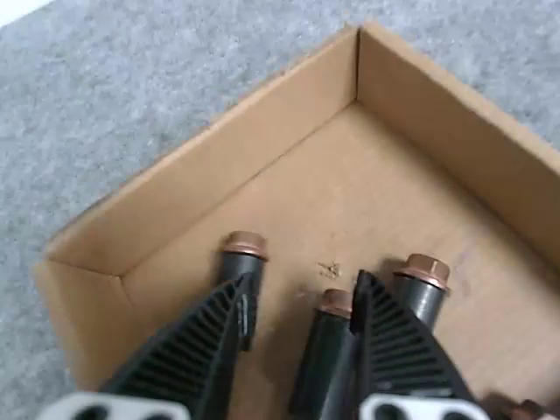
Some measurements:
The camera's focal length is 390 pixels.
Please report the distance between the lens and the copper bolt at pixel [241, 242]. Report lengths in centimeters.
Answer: Around 14.4 centimeters.
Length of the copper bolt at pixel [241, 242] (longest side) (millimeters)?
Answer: I make the copper bolt at pixel [241, 242] about 16 millimeters.
